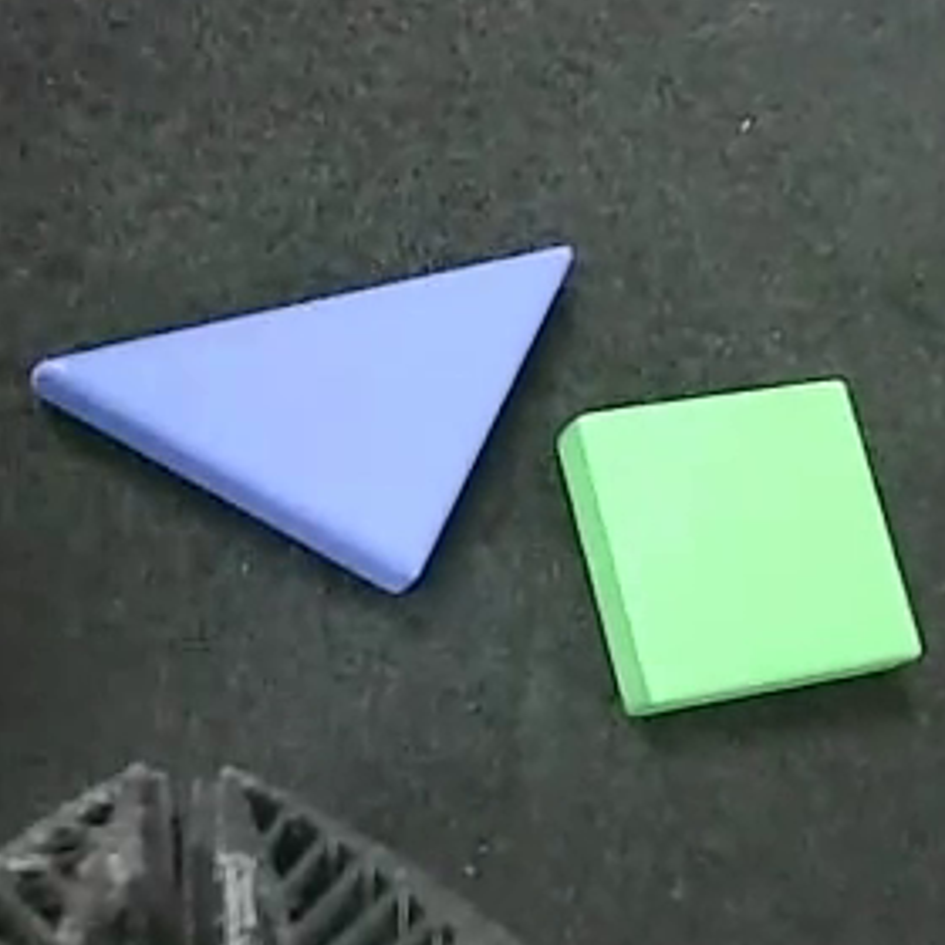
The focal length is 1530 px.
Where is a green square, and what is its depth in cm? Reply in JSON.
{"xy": [737, 548], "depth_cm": 17.7}
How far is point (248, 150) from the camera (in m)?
0.19
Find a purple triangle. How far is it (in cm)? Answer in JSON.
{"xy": [335, 403], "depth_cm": 17.3}
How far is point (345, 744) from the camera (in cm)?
17.1
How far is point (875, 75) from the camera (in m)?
0.21
